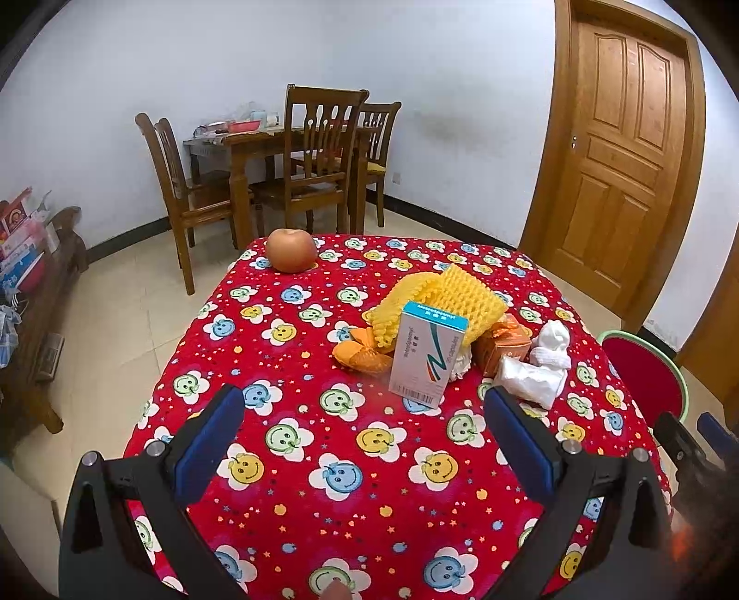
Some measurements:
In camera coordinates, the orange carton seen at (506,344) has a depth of 0.244 m.
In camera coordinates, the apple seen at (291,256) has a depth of 0.388 m.
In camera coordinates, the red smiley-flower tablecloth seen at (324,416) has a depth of 0.225 m.
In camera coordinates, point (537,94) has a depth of 1.064 m.
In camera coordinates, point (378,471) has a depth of 0.187 m.
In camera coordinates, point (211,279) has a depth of 1.396 m.
